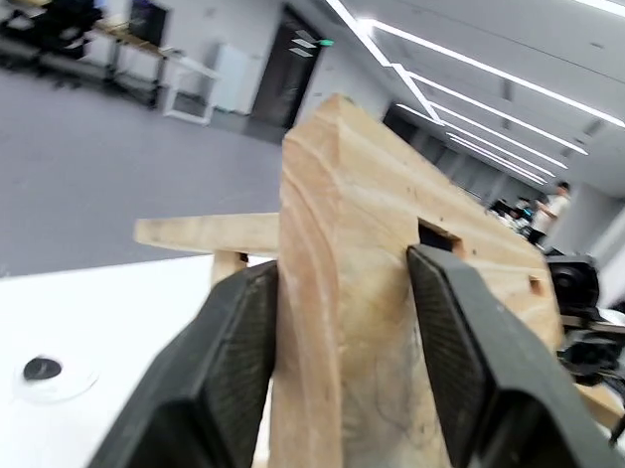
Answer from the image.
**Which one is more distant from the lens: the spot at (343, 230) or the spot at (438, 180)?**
spot at (438, 180)

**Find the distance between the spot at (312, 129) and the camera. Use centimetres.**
9.7

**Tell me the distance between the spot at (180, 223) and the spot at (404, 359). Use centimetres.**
14.1

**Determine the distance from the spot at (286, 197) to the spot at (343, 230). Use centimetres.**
2.5

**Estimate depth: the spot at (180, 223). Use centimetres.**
17.4

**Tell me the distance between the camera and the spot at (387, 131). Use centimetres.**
10.9

